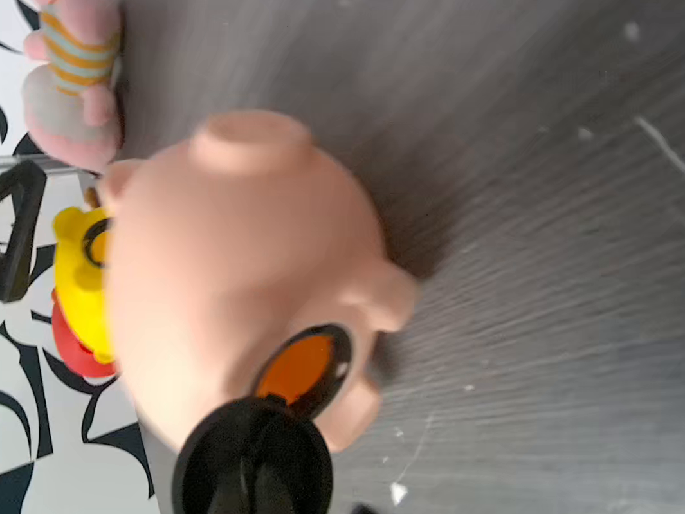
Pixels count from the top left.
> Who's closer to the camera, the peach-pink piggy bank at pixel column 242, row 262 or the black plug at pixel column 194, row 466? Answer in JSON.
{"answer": "black plug"}
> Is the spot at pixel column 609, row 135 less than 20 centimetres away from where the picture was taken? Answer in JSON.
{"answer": true}
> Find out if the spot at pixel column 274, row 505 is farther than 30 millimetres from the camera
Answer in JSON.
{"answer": true}
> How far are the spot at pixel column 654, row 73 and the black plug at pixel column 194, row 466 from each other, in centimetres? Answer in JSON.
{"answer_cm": 12.4}
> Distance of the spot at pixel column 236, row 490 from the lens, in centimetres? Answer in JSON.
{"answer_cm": 8.2}
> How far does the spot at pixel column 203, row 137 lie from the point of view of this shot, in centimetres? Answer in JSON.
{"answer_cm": 12.2}
